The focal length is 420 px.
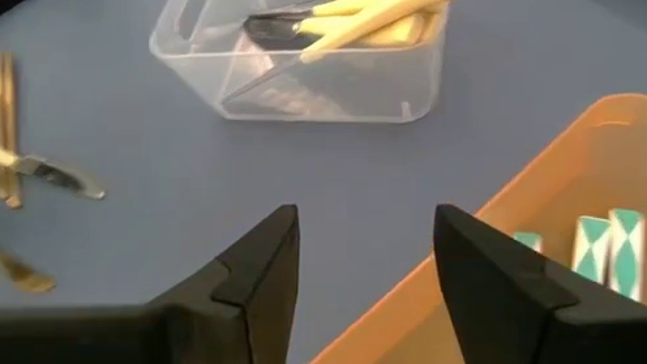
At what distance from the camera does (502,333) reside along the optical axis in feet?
0.239

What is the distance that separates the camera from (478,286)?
81 mm

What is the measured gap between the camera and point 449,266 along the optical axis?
3.71 inches

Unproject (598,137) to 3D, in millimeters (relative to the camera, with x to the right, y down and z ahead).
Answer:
(149, -24, 227)

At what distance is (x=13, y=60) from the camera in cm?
47.4

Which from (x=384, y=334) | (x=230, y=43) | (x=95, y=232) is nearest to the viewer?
(x=384, y=334)

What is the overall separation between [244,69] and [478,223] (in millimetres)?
224

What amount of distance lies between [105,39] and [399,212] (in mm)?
372

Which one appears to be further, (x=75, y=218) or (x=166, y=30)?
(x=75, y=218)

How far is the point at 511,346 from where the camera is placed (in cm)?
7.0

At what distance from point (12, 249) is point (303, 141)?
25.3 centimetres

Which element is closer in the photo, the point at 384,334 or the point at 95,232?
the point at 384,334

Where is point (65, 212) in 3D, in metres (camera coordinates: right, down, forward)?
(-0.211, 0.024, 0.347)

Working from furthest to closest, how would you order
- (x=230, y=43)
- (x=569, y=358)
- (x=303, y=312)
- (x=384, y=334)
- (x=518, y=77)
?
1. (x=230, y=43)
2. (x=518, y=77)
3. (x=303, y=312)
4. (x=384, y=334)
5. (x=569, y=358)

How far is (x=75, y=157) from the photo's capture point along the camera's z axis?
37.4 centimetres

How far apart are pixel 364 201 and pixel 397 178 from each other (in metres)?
0.027

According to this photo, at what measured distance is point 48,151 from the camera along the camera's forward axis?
0.386 m

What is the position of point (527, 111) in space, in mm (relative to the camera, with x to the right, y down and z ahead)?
(136, -47, 279)

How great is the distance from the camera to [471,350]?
0.086 metres

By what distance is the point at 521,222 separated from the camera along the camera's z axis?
0.243 metres

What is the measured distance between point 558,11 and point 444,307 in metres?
0.237

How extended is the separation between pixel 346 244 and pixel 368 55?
0.385 ft

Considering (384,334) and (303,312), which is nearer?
(384,334)
